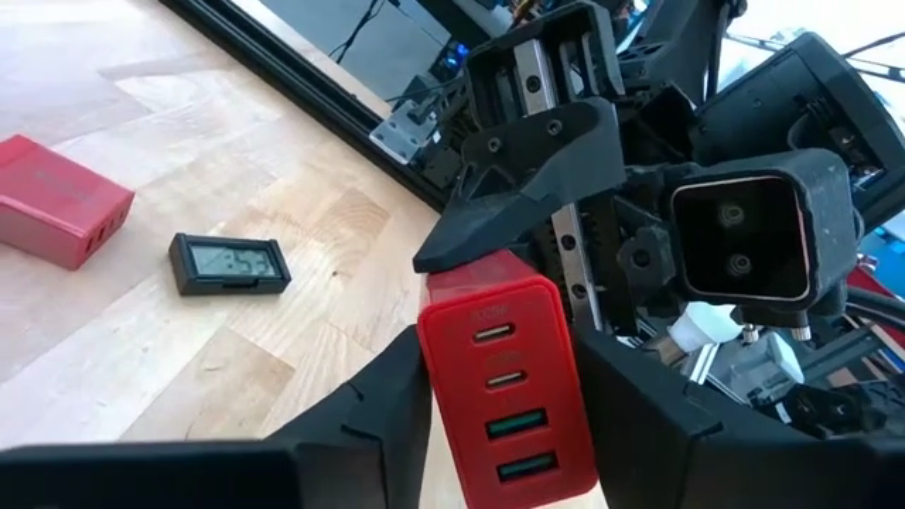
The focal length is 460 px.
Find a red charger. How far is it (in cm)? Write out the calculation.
Location: (495, 340)
Edges: (436, 400), (573, 363)
Span in the image = √((573 − 436)² + (400 − 363)²) = 142 px
True span ≈ 2.7 cm
Depth = focal length × true span / span in the image = 460 × 2.7 / 142 = 8.7 cm
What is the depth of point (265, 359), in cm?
25.7
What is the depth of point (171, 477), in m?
0.04
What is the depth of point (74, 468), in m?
0.04
